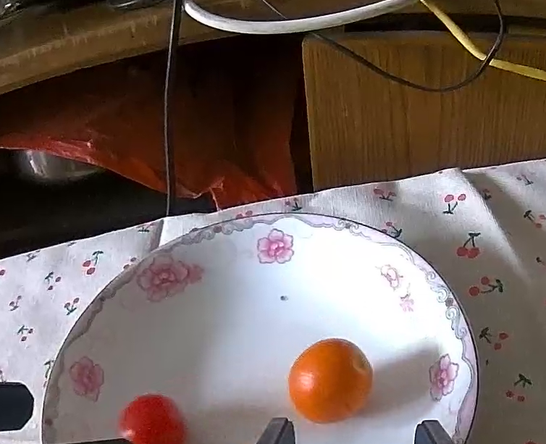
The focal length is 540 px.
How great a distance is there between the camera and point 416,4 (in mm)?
284

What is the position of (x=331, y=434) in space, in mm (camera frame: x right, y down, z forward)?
(22, 83, 200)

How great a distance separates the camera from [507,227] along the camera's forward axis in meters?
0.269

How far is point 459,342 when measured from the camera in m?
0.190

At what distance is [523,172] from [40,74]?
31.5cm

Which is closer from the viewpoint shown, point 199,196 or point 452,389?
point 452,389

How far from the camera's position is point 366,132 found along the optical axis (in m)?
0.340

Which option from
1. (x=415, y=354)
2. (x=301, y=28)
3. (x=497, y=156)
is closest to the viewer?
(x=415, y=354)

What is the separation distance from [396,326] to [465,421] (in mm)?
67

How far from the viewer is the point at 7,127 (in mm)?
429

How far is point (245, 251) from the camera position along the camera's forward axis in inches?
10.58

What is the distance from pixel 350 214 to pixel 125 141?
0.637 feet

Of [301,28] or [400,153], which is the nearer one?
[301,28]

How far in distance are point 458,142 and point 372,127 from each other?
5.6 cm

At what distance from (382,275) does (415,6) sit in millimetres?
160

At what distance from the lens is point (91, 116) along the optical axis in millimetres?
410

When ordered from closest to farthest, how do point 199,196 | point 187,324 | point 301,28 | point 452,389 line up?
point 452,389 → point 187,324 → point 301,28 → point 199,196

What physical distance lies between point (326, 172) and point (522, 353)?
0.188 m

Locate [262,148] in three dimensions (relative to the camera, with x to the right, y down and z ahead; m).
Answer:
(-0.010, -0.063, 0.467)

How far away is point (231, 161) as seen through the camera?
0.458 meters

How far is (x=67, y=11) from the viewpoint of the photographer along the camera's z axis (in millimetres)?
376

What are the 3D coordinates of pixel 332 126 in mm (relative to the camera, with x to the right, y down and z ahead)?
(37, -62, 341)

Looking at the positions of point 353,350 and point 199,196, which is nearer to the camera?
point 353,350
